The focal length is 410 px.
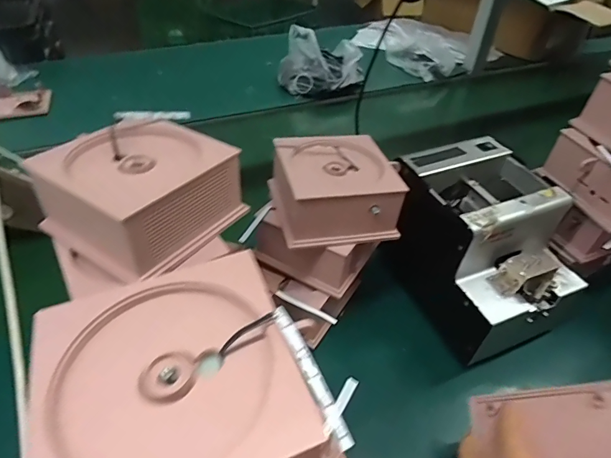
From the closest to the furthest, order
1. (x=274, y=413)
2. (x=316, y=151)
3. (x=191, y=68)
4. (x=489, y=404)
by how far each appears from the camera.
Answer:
(x=274, y=413), (x=489, y=404), (x=316, y=151), (x=191, y=68)

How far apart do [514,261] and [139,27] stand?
2.485 metres

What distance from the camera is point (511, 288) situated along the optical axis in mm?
390

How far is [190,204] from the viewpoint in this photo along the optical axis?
284 mm

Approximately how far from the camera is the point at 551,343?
447 millimetres

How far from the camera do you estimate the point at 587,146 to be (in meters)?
0.413

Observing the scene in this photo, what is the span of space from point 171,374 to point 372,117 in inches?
34.72

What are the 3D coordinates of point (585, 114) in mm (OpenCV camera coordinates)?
(289, -118, 424)

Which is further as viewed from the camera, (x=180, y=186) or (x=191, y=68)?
(x=191, y=68)

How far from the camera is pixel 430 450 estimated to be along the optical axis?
37.0 centimetres

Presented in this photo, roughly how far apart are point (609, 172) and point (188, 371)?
0.418m

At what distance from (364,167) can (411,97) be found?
63.6cm

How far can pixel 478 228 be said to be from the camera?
36.1 cm

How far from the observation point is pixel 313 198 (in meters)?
0.343

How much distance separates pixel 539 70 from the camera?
1018 millimetres

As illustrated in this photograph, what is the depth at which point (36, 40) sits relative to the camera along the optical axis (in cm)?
94.9

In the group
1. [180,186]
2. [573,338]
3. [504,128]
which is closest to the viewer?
[180,186]

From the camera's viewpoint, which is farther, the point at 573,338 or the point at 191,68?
the point at 191,68

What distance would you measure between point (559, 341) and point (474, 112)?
700mm

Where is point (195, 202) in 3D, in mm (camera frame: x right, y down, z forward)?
(-77, -19, 288)

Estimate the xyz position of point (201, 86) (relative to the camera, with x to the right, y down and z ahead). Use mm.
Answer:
(-247, -339, 978)

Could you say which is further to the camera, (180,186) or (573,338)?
(573,338)
